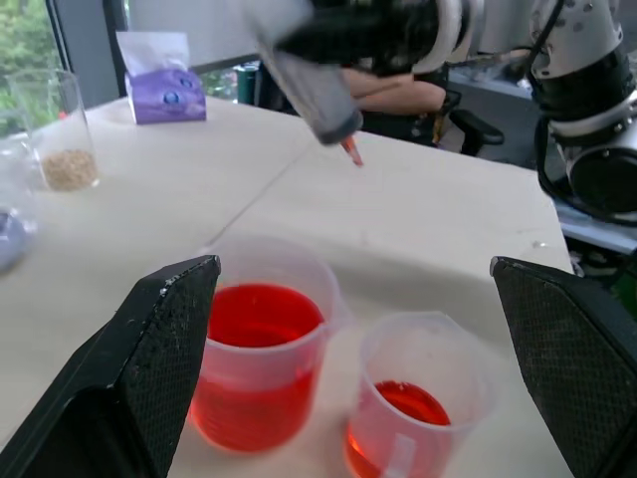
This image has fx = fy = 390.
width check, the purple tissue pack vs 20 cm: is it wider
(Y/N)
N

